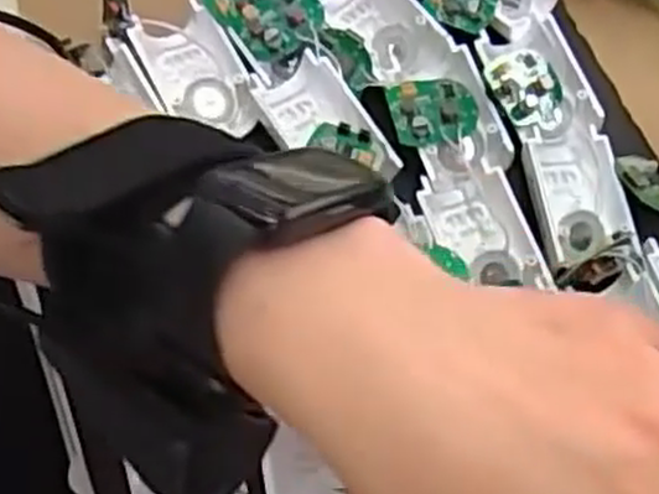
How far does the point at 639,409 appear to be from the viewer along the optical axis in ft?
0.651

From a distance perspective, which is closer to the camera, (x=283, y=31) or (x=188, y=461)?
(x=188, y=461)

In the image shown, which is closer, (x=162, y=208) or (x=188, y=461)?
(x=162, y=208)

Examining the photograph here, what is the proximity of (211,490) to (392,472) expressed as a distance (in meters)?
0.063

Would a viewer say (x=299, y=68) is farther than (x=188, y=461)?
Yes

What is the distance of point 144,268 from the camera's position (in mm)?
215

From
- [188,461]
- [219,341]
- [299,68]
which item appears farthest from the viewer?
[299,68]

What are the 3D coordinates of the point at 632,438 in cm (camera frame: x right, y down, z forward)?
(6.7, 4.3, 19.6)

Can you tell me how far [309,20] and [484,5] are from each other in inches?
2.83

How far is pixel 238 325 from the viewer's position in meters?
0.199

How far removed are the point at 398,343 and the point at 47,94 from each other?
12.4 cm

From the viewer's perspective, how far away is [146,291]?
218 millimetres

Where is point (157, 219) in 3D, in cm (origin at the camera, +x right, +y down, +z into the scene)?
(-3.7, -0.6, 21.0)

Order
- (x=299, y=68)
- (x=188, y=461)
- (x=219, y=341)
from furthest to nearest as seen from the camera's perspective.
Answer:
(x=299, y=68) → (x=188, y=461) → (x=219, y=341)

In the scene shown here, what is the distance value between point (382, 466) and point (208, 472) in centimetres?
5.8

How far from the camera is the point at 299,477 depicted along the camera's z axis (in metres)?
0.314

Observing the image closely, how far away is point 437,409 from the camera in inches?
7.63

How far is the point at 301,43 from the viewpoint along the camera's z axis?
0.366 metres

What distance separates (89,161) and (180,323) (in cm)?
4.1

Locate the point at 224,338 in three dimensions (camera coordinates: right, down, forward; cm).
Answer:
(-2.2, 2.0, 20.2)

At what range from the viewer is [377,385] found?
0.194m

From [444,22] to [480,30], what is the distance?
15 millimetres

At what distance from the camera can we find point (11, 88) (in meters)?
0.258
